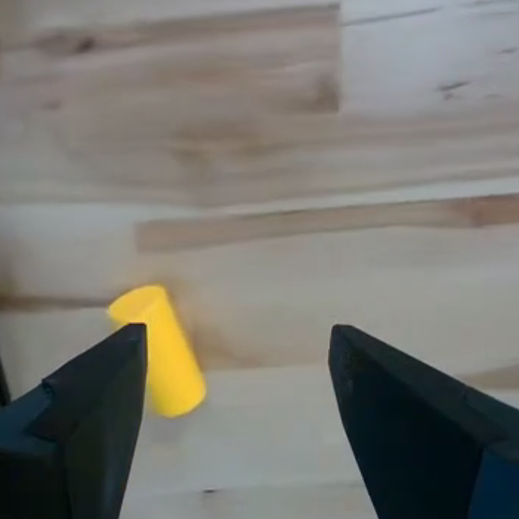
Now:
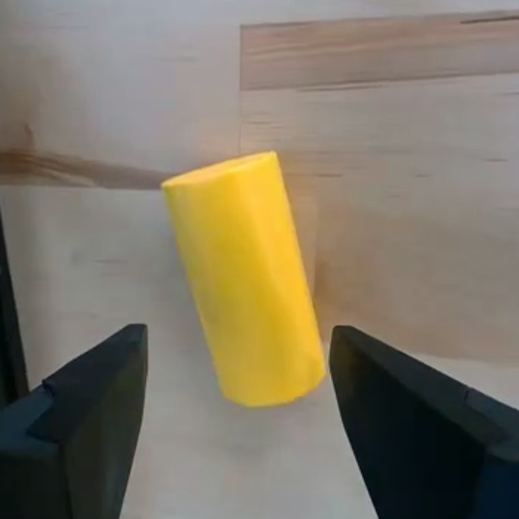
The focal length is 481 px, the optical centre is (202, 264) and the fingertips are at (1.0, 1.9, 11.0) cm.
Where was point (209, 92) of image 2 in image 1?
[119, 255]
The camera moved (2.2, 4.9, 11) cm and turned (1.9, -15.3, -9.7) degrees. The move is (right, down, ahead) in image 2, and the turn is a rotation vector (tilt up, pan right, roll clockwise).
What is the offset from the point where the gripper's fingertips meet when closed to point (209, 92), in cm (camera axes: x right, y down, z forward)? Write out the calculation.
Same point in image 1: (119, 255)
Lens distortion: small
Without the rotation = (119, 255) rotated by (-1.9, 15.3, 9.7) degrees = (249, 268)
Shift in y = 268 - 92 = 176 px
Pixels from centre = 268 - 264 = 4 px
Depth = (focal length * move down - pixels from centre * move ahead) / shift = (481 * 4.9 - 4 * 11) / 176 = (2356.9 - 44) / 176 = 2312.9 / 176 = 13.1 cm
Right of the camera = (x - centre x) * depth / focal length = (209 - 202) * 13.1 / 481 = 0.2 cm
Down from the camera = (y - centre y) * depth / focal length = (92 - 264) * 13.1 / 481 = -4.7 cm
Offset = (right, down, depth) - fingertips = (0.2, -4.7, 13.1) - (1.0, 1.9, 11.0) = (-0.8, -6.6, 2.1) cm
Between the fingers? no
